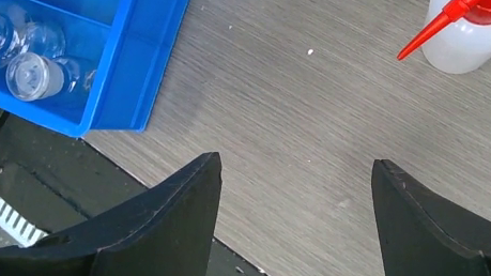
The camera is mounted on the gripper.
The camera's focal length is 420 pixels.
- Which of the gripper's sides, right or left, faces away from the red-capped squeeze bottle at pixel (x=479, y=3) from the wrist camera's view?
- left
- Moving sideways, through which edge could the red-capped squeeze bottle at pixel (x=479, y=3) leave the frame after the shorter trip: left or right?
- right
